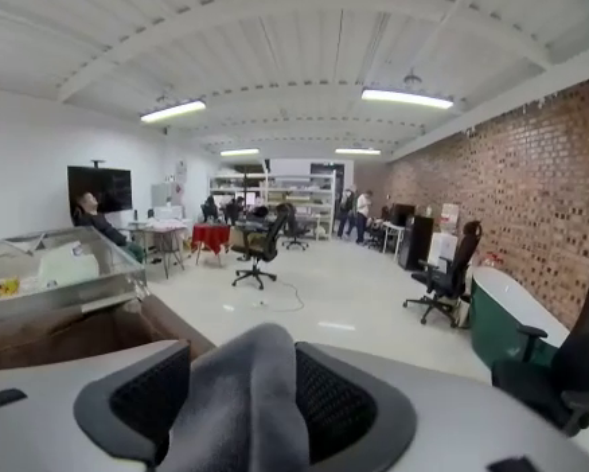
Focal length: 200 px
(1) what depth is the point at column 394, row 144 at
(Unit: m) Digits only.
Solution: 5.27
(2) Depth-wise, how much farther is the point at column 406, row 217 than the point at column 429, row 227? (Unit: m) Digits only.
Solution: 0.73
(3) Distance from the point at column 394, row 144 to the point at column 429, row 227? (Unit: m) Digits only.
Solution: 2.84
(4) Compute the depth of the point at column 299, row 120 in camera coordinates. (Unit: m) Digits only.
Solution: 4.10
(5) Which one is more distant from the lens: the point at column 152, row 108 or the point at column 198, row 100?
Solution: point at column 152, row 108
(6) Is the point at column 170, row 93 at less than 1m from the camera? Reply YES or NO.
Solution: NO.
